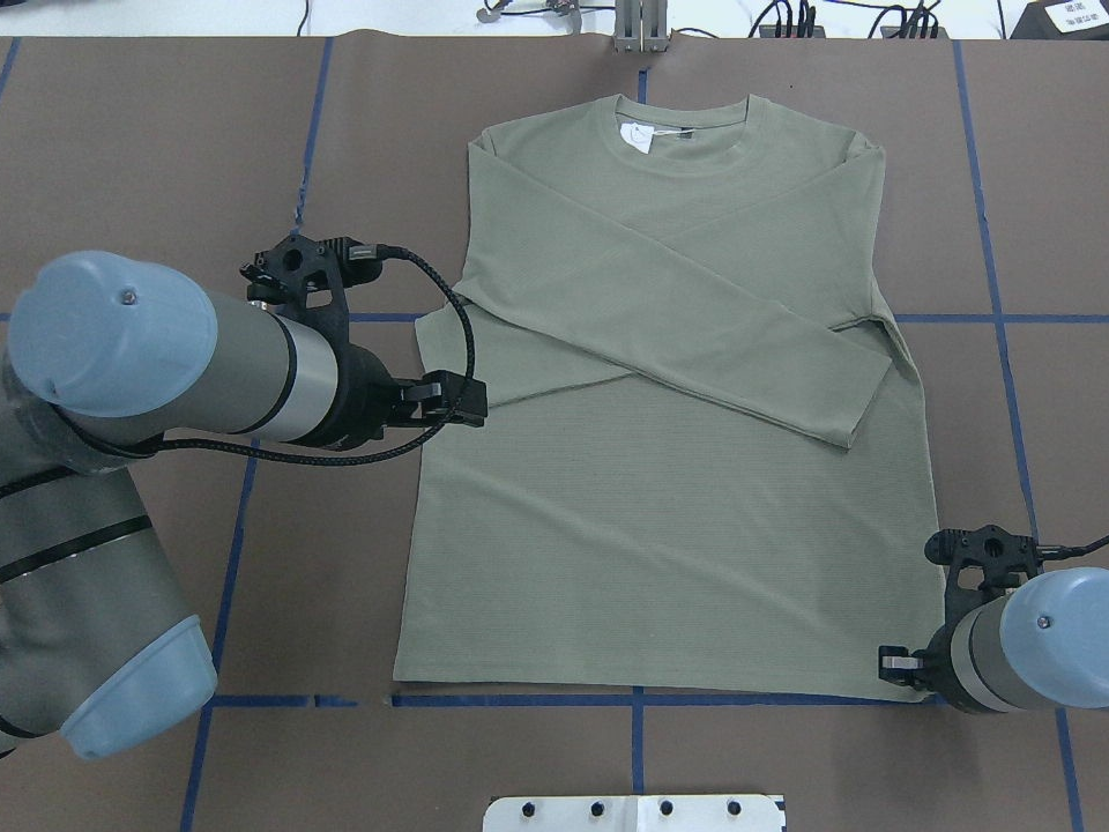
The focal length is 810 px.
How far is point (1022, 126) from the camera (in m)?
0.993
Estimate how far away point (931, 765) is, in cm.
73.8
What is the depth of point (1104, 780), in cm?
73.9
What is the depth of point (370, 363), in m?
0.536
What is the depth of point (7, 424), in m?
0.393
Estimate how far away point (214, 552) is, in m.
0.800
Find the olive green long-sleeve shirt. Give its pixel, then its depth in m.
(677, 399), 0.865 m
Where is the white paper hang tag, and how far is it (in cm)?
(635, 134), 98.0 cm
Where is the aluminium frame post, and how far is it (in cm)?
(640, 26), 99.1 cm
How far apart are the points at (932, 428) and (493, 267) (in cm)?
50.7
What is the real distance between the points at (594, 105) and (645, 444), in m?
0.442
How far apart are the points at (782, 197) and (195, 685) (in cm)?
75.9
